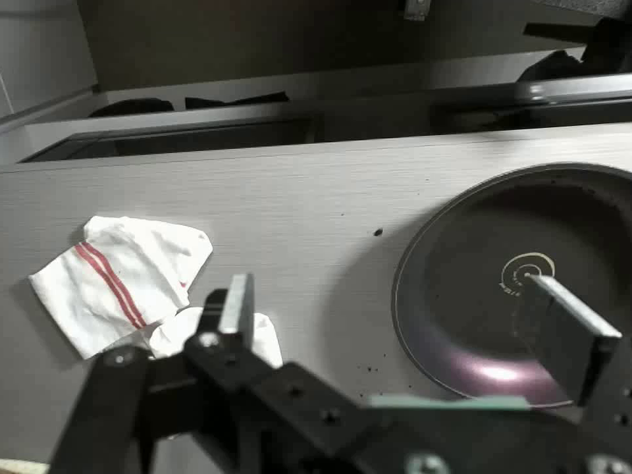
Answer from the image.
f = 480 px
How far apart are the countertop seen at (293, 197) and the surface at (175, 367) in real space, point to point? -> That's roughly 46.9cm.
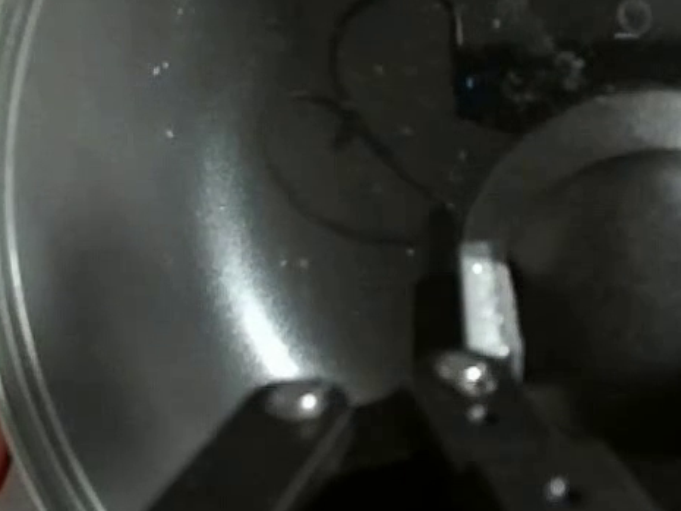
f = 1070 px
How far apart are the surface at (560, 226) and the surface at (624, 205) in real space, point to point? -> That's roughly 1.0cm.
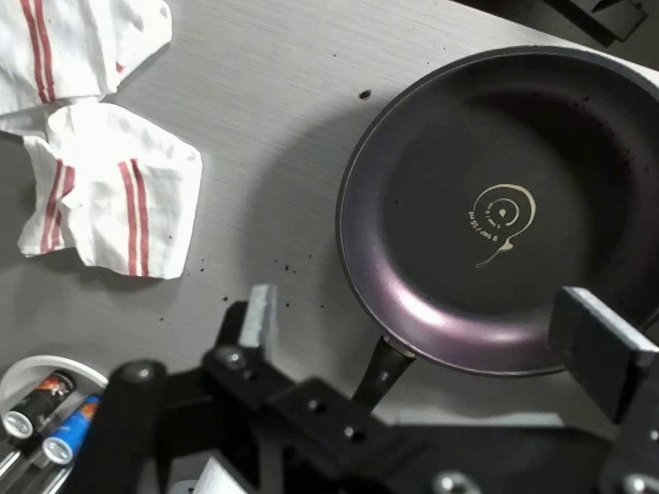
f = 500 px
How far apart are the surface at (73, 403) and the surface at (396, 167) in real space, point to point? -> That's roughly 56.7cm.
